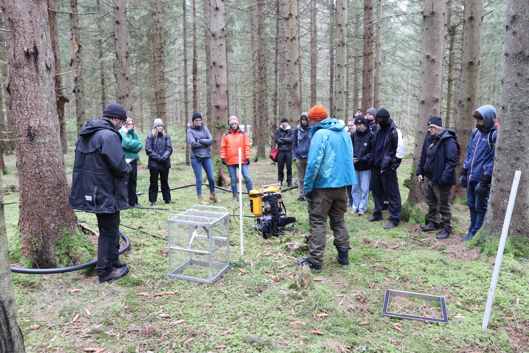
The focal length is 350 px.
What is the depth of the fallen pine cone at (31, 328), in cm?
337.3
